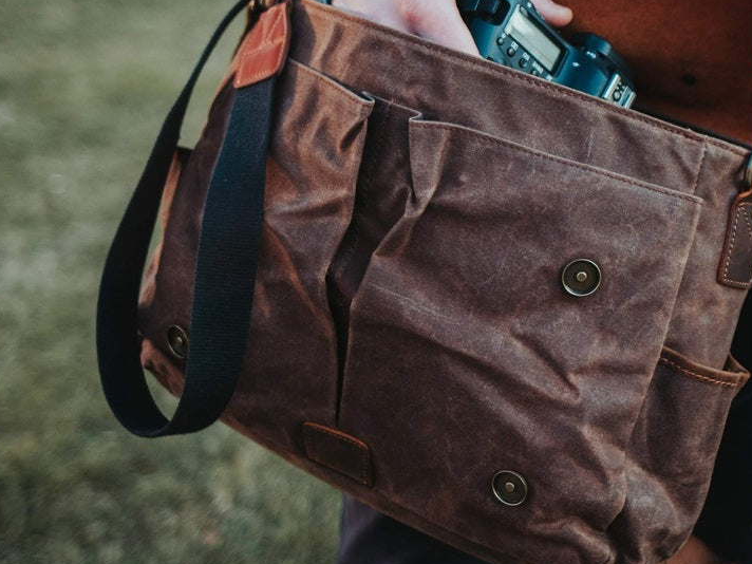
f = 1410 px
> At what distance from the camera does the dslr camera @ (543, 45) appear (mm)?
The dslr camera @ (543, 45) sits about 861 mm away.
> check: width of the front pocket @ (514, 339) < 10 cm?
No
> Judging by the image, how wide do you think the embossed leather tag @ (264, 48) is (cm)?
Maybe 2.9 cm.
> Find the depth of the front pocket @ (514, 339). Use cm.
Its depth is about 81.1 cm.
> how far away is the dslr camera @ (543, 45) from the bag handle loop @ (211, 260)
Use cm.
approx 24.1 cm
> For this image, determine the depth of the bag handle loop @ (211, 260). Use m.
It's roughly 0.857 m from the lens.
